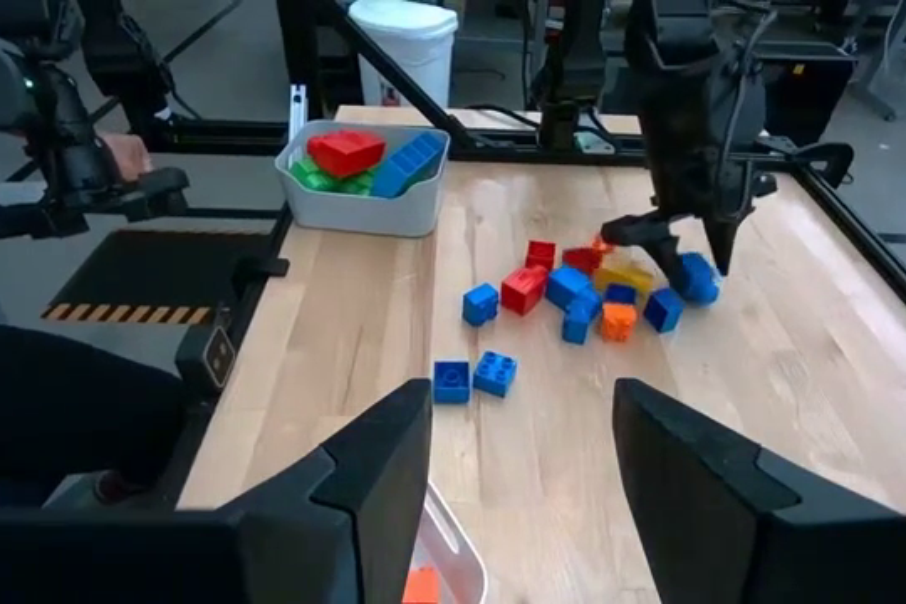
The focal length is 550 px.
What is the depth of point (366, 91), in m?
2.336
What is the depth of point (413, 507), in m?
0.089
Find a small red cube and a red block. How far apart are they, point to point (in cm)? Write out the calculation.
Small red cube: pixel (541, 249), depth ≈ 62.2 cm
Red block: pixel (346, 151), depth ≈ 64.2 cm
Gap in the image plane ≈ 25.5 cm
Depth gap = 64.2 - 62.2 = 2.0 cm
Total distance = √(gap in the image plane² + depth gap²) = √(25.5² + 2.0²) = 25.6 cm
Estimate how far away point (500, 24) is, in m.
3.422
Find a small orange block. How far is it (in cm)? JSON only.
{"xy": [619, 312], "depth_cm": 53.9}
